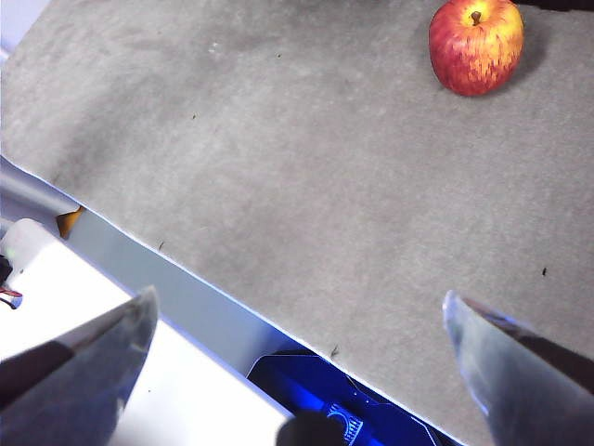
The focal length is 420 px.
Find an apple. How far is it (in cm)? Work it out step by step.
Pixel: (476, 45)
Opposite edges: (429, 48), (522, 48)
Apparent size = 522 - 429 = 93 px
Actual size ≈ 6.9 cm
Distance from the camera = focal length · actual size / apparent size = 420 · 6.9 / 93 = 31.2 cm
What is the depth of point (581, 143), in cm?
31.5
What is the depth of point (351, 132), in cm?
39.7
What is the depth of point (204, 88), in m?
0.501
